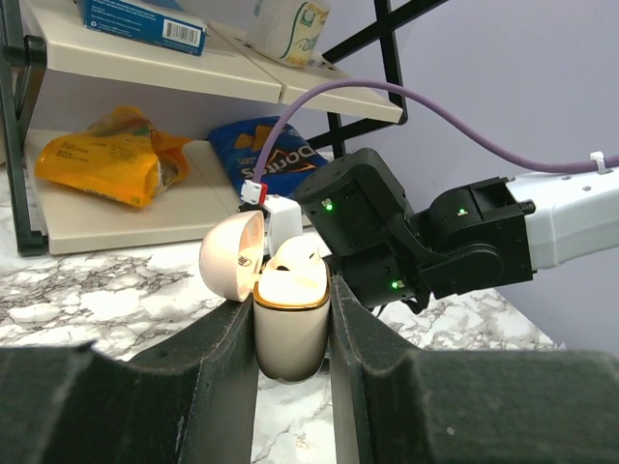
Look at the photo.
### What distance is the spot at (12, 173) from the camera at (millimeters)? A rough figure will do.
It's 395 mm away.

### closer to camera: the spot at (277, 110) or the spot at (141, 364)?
The spot at (141, 364) is in front.

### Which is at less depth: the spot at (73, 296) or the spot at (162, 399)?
Should be the spot at (162, 399).

